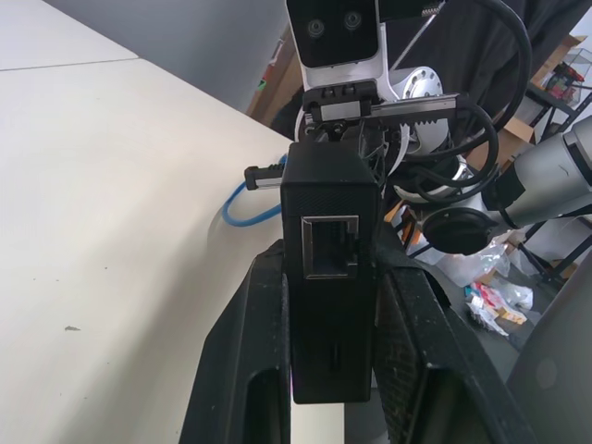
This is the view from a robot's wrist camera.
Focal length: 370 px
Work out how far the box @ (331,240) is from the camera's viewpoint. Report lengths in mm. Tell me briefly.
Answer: Along the camera's viewing axis, the box @ (331,240) is 79 millimeters out.
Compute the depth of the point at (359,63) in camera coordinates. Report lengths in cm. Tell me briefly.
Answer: In camera coordinates, the point at (359,63) has a depth of 16.9 centimeters.
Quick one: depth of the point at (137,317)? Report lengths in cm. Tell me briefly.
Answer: The point at (137,317) is at a depth of 21.4 centimeters.
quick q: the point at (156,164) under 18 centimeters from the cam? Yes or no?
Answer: No.
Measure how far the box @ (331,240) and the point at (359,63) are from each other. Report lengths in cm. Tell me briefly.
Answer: The estimated distance from the point at (359,63) to the box @ (331,240) is 12.2 centimeters.
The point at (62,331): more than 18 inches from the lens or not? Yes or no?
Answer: No.
